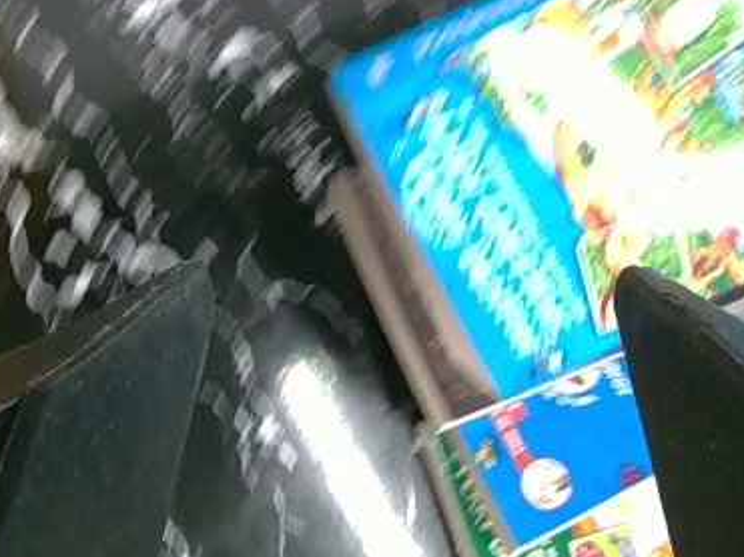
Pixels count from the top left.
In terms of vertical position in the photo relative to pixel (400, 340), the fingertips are further up.
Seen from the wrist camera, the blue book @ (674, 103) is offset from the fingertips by 8.2 centimetres right.
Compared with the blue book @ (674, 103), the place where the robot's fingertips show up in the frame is lower.
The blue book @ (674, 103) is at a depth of 25.8 centimetres.
